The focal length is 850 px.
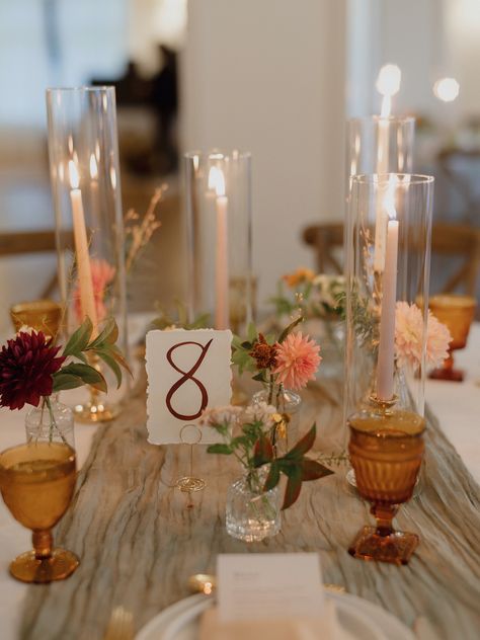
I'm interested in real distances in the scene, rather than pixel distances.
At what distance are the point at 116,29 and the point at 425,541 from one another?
7.66 meters

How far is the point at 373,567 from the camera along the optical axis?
95 centimetres

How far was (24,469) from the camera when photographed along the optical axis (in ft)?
3.01

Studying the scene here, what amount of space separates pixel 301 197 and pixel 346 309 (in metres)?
2.23

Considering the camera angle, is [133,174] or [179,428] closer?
[179,428]

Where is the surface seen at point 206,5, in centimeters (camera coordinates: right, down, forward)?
(-13, -116, 317)

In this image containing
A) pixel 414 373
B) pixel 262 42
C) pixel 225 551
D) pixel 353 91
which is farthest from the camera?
pixel 353 91

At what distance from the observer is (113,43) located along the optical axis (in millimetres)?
7902

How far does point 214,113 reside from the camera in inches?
129

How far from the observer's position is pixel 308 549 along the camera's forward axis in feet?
3.24

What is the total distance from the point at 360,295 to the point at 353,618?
504 mm

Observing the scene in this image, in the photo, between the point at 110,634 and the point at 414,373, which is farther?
the point at 414,373

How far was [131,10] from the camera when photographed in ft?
26.5

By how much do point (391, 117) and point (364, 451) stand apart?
2.58 ft

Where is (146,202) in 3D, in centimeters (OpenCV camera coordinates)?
(-75, -94, 680)

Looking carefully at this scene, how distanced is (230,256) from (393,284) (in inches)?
19.3

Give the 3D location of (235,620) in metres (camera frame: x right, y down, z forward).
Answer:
(0.00, 0.28, 0.80)

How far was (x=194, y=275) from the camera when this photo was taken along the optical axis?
1.59m

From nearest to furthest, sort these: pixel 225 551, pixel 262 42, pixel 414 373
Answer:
pixel 225 551
pixel 414 373
pixel 262 42

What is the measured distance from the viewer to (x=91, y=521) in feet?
3.49

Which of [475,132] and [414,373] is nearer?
[414,373]

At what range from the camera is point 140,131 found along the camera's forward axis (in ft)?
25.2

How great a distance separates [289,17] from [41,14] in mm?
4875
